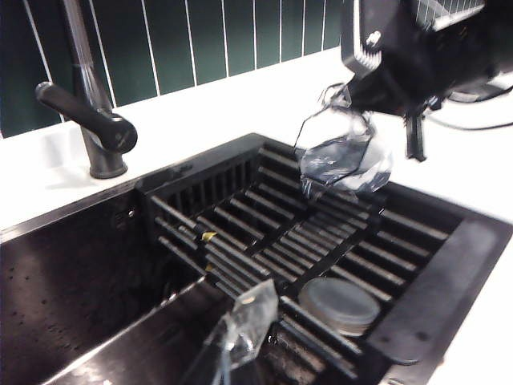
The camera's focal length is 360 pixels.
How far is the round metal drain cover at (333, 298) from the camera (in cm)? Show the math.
Actual size: about 7.3 cm
Opposite edges: (308, 281), (369, 324)
Apparent size = sqrt((369 - 308)^2 + (324 - 281)^2) = 75 px
Distance from the camera = focal length * actual size / apparent size = 360 * 7.3 / 75 = 35.0 cm
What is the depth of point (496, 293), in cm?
31.7
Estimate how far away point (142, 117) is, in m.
0.583
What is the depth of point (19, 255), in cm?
38.1
